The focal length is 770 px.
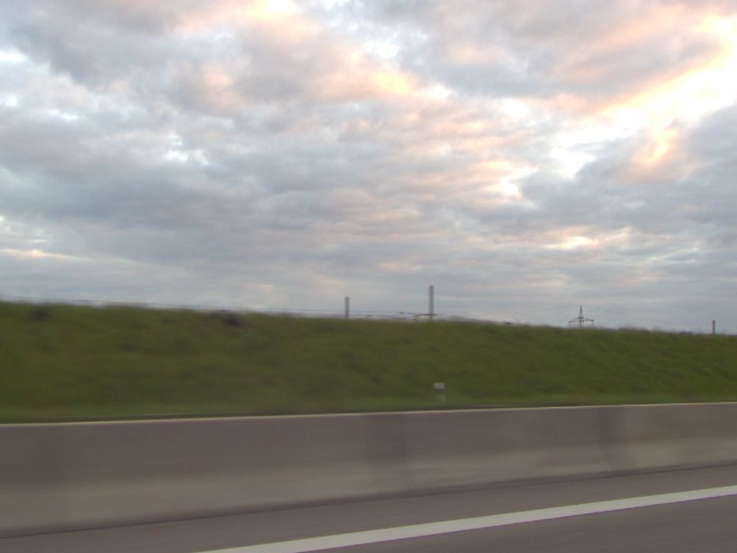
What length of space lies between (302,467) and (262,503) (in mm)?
606

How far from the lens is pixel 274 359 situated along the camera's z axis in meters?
33.0

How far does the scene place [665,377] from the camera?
46.9 meters

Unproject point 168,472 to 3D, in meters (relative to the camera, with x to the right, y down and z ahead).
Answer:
(-1.73, 1.62, 6.42)

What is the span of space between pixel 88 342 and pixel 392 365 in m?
14.0

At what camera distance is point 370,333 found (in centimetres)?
3881

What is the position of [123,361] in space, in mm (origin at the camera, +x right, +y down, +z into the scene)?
(-9458, 3128, 28894)

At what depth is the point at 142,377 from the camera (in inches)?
1116

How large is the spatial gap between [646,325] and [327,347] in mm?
28870

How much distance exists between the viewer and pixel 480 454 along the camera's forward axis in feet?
27.8

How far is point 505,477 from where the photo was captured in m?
8.43

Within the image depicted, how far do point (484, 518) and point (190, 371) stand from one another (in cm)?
2476

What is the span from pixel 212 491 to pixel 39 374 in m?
22.5

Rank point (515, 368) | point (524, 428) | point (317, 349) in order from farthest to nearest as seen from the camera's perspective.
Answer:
1. point (515, 368)
2. point (317, 349)
3. point (524, 428)

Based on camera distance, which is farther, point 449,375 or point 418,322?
point 418,322

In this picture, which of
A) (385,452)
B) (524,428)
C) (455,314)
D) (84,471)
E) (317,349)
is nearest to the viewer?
(84,471)

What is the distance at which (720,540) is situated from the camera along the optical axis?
20.8 feet

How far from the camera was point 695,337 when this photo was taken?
183 ft

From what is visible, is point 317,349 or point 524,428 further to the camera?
point 317,349

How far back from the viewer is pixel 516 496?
307 inches

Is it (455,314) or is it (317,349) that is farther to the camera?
(455,314)

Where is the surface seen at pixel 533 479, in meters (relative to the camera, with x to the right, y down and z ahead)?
(1.83, 2.18, 8.63)

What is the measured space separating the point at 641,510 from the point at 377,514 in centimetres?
261
